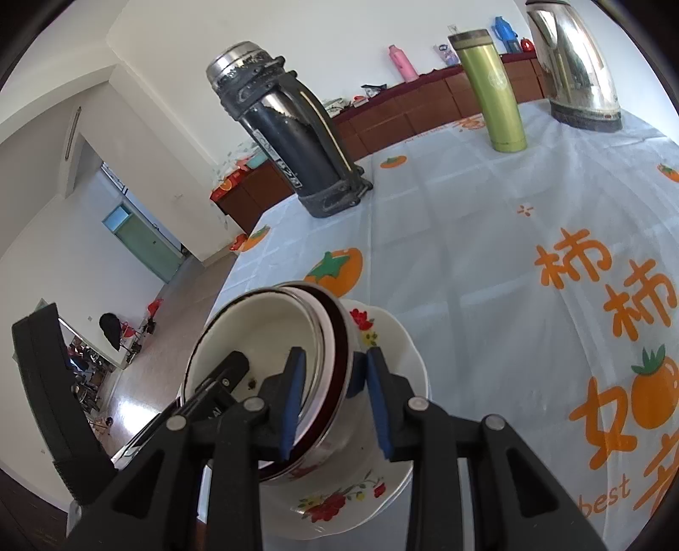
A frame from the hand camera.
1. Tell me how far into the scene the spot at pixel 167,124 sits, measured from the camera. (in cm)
Depth: 206.9 centimetres.
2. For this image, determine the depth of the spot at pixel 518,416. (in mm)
Its depth is about 112 millimetres.
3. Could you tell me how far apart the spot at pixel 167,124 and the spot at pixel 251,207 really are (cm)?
Close to 154.0 centimetres.
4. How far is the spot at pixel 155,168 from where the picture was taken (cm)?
It's 254.0 centimetres away.
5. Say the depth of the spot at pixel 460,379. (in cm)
Roughly 15.1 centimetres.
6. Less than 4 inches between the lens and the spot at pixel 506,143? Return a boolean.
false
